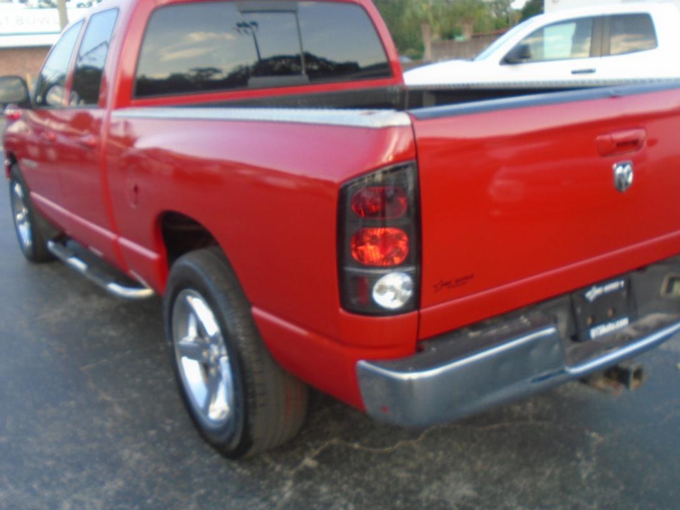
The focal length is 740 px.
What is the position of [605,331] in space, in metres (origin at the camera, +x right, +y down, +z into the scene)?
(0.93, 0.27, 2.65)

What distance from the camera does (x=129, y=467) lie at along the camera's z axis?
9.71ft

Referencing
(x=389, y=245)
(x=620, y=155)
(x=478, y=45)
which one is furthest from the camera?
(x=478, y=45)

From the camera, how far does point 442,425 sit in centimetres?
322

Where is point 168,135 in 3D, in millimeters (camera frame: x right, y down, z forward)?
(-691, -481, 2950)

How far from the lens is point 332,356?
2267 millimetres

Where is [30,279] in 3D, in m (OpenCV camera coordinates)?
(-2.36, 0.18, 5.58)

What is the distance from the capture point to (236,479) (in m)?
2.86

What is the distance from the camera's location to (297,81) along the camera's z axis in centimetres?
405

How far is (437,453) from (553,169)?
4.25ft

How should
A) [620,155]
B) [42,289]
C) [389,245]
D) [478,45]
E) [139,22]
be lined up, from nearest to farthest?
[389,245] → [620,155] → [139,22] → [42,289] → [478,45]

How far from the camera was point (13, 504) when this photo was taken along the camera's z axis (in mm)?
2732

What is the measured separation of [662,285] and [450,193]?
1190mm

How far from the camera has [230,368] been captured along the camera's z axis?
9.10ft

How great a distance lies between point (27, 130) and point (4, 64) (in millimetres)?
42442

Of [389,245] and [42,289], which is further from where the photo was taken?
[42,289]

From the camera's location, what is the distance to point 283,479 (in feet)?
9.35

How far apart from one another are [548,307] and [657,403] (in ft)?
3.94

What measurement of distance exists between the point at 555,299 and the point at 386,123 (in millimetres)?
931

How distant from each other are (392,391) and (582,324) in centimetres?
83

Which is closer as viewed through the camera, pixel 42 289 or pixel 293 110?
pixel 293 110

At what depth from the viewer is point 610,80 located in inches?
144
